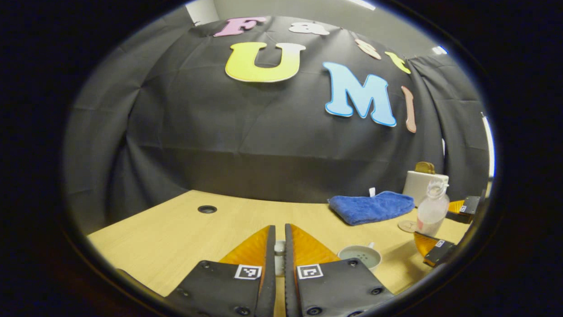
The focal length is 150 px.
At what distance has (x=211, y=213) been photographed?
33.7cm

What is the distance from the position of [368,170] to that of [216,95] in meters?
0.714

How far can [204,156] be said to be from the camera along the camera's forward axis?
0.490 m

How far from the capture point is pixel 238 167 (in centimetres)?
50.3

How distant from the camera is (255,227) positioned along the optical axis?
12.08 inches

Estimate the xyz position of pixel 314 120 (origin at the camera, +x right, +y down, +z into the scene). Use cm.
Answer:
(12.5, -16.2, 51.9)

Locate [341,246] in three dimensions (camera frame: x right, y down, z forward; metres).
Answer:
(0.130, 0.210, 0.235)

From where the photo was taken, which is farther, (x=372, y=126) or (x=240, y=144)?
(x=372, y=126)

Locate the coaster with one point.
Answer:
[406, 226]

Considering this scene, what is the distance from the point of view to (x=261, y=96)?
50.3 centimetres

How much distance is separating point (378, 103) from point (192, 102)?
2.700 feet

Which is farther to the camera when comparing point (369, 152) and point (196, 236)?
point (369, 152)

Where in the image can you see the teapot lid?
(279, 247)

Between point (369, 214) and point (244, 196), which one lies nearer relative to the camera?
point (369, 214)

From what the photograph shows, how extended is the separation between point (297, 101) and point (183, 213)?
1.852 feet

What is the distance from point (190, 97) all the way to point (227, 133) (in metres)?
0.260

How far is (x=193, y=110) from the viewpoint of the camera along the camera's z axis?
47.1 cm

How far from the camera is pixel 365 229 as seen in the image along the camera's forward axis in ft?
0.995

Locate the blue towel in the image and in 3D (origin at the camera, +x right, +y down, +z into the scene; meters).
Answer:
[371,207], at (0.313, 0.188, 0.404)

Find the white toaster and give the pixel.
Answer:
[424, 181]

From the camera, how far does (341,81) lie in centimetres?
52.7
